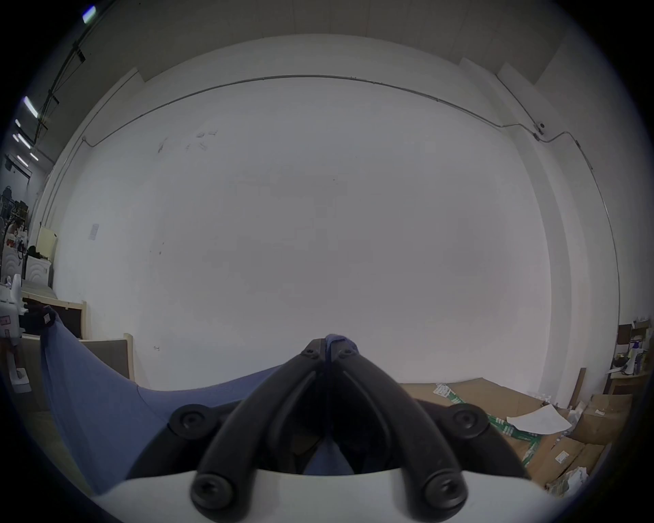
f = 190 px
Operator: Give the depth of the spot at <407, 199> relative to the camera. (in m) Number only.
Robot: 0.916
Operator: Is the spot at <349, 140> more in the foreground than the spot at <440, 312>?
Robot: no
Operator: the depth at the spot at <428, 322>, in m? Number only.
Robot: 0.788
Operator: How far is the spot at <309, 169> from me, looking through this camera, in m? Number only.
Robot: 0.968
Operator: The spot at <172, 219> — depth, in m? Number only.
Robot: 0.912
